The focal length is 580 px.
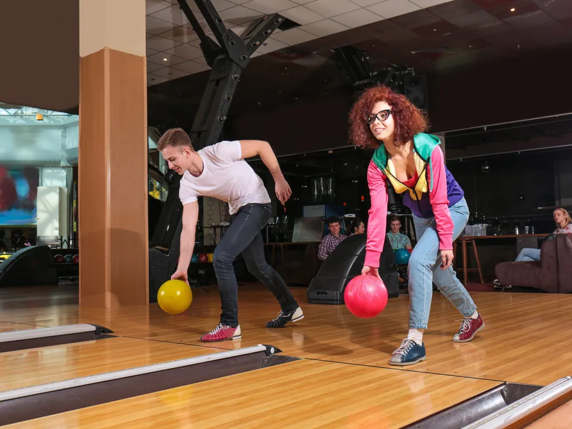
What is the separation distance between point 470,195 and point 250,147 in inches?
413

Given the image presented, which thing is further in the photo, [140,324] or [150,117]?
[150,117]

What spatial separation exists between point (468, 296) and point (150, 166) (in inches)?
334

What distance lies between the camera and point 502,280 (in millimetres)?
7748

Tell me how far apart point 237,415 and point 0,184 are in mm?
14154

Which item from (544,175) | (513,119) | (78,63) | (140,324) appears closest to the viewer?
(140,324)

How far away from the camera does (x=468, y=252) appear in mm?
11450

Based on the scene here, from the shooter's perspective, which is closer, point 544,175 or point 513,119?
point 513,119

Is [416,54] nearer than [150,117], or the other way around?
[416,54]

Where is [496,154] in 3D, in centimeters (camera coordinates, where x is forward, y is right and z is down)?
(1245, 457, -131)

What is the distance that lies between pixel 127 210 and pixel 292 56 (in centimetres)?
452

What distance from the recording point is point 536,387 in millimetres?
2215

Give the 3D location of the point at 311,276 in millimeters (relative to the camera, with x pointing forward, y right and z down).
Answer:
(9408, 411, 1019)

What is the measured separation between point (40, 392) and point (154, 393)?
42 centimetres

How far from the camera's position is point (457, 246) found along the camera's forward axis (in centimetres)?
1030

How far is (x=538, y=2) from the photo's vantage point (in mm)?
7409

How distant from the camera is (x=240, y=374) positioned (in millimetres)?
2649

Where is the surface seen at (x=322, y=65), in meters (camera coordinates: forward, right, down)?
(9.97, 0.62, -2.58)

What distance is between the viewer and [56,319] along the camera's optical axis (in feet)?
17.0

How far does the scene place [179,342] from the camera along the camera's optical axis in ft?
11.9

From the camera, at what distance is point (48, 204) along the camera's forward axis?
557 inches

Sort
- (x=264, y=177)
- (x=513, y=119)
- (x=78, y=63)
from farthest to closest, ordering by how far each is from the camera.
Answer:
(x=264, y=177), (x=513, y=119), (x=78, y=63)

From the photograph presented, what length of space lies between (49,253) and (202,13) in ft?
20.2
